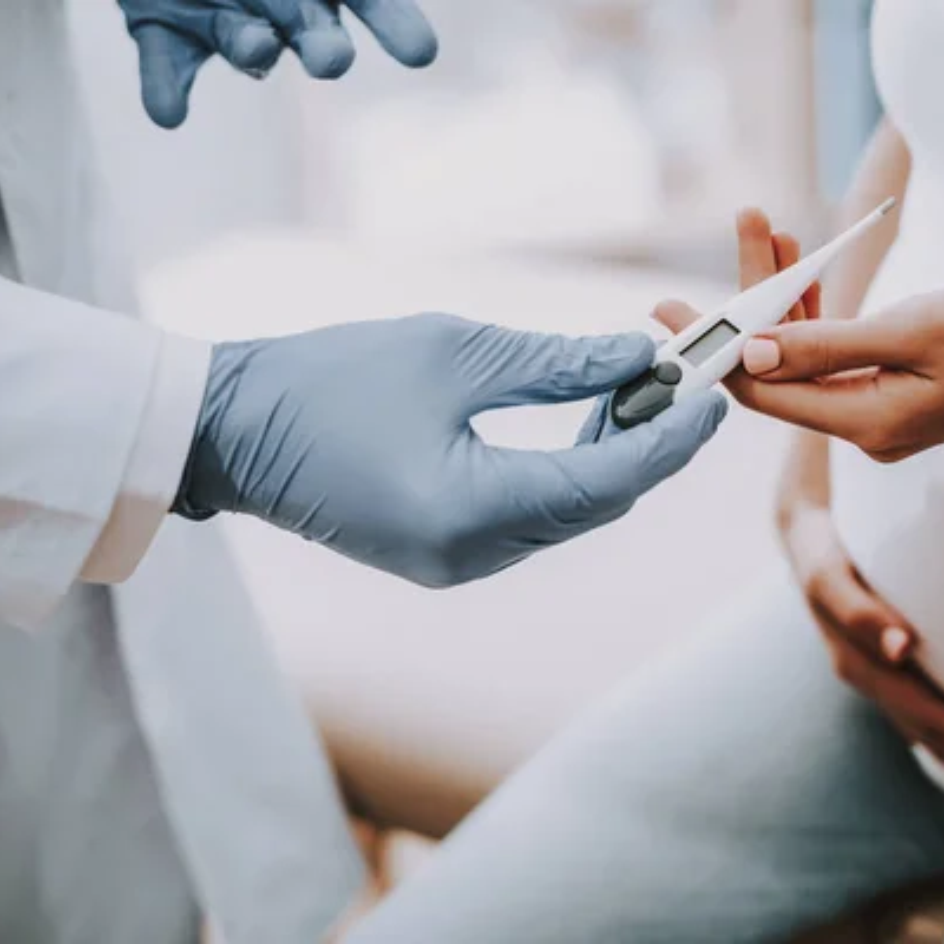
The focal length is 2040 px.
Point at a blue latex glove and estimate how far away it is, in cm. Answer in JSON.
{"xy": [416, 442], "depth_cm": 74.1}
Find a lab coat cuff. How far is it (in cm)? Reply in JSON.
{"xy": [154, 459], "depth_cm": 75.4}
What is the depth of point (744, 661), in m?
0.96
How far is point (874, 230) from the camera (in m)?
0.96
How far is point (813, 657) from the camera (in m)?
0.96
